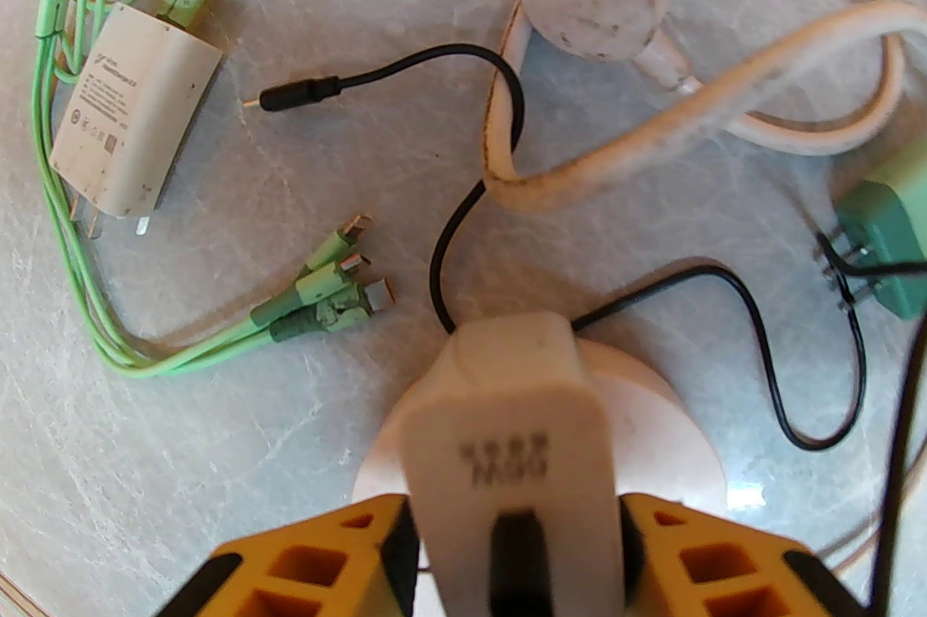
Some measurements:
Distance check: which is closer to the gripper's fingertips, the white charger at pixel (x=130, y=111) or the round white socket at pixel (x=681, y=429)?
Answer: round white socket
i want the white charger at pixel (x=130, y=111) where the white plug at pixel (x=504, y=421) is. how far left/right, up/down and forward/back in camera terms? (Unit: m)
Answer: right by 0.104 / down by 0.061 / back by 0.049
